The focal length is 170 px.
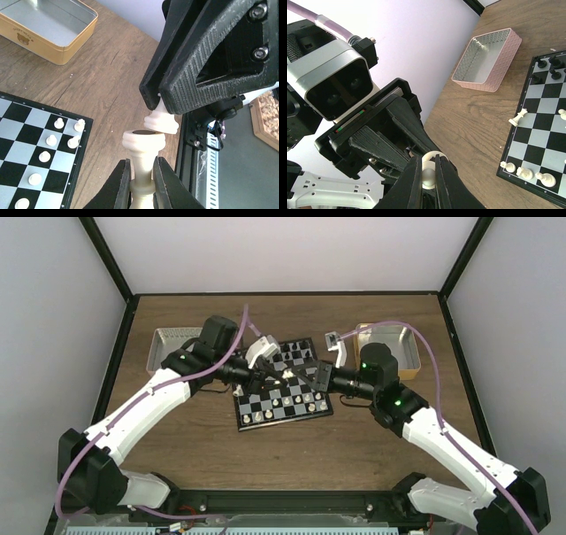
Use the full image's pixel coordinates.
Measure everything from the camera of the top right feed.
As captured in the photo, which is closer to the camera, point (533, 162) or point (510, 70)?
point (533, 162)

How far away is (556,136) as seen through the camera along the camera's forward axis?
11.17 inches

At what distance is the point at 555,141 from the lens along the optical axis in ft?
0.927

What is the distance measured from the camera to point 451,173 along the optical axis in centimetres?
7.1

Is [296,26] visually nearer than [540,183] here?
Yes

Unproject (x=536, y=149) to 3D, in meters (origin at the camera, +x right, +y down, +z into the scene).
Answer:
(0.199, 0.081, 0.303)

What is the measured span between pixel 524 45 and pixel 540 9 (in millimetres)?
114

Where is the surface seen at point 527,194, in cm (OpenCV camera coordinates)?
(18.1, 16.1, 30.0)

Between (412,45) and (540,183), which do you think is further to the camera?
(412,45)

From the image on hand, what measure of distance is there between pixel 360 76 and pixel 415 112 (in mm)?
95

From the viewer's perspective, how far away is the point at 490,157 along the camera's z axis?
39.3cm

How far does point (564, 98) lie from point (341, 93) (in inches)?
14.01

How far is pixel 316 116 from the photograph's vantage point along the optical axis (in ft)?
0.719

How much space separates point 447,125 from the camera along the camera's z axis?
1.912 ft

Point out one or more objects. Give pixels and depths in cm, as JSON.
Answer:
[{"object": "pink tray", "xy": [485, 61], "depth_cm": 56.1}]

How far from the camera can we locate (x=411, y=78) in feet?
2.404

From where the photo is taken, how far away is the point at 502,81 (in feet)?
1.511

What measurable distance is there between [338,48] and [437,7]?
723 millimetres
